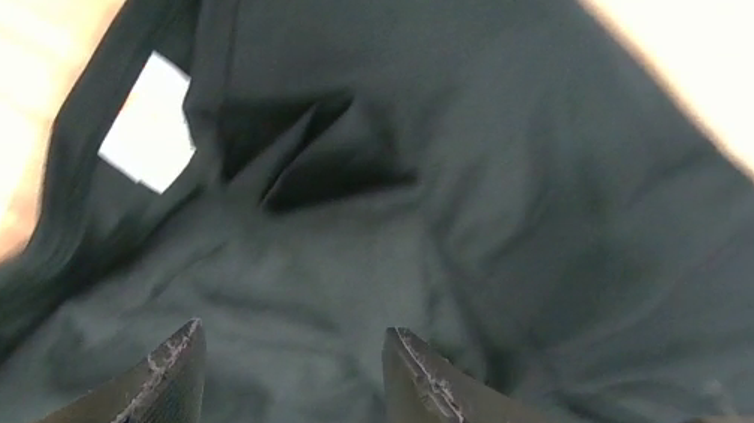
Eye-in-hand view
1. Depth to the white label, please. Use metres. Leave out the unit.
0.166
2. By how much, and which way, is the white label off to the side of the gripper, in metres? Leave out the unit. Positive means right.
-0.042
